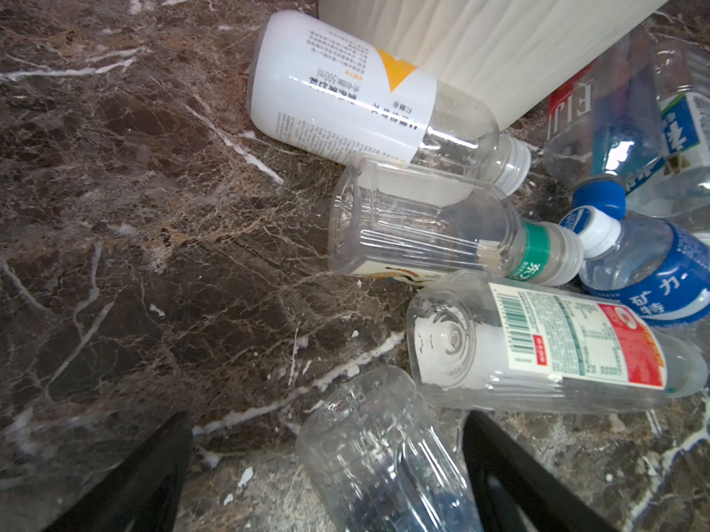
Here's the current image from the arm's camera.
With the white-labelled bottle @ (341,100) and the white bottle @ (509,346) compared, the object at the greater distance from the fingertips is the white-labelled bottle.
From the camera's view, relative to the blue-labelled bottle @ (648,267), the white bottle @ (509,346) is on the left.
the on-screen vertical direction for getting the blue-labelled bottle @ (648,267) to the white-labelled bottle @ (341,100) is up
